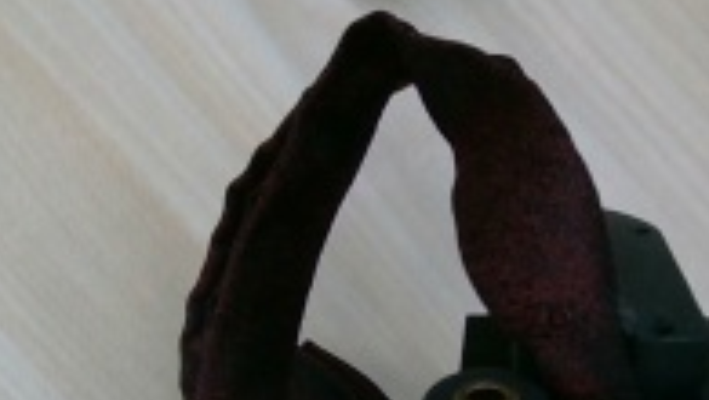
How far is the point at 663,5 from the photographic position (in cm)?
23.0

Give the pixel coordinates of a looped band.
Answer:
(470,172)

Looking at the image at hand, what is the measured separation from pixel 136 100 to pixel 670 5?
15.4cm

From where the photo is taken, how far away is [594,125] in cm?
22.0

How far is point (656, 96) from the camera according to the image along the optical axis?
0.735 ft

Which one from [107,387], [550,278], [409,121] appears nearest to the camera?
[550,278]

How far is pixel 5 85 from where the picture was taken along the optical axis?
0.681 ft

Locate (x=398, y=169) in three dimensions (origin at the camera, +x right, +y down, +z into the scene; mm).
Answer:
(12, -8, 213)

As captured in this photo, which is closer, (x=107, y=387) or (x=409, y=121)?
(x=107, y=387)

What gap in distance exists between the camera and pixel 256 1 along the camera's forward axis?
0.715 feet

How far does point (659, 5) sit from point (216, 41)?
12.9 cm

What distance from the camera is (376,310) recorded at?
204 mm

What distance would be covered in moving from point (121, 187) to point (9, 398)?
0.053m

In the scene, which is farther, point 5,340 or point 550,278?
point 5,340

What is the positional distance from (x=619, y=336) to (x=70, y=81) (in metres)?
0.168

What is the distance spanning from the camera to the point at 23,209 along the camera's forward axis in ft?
0.662

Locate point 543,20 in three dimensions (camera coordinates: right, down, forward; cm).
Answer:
(5.5, -5.2, 22.5)

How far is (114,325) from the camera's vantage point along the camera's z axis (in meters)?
0.198
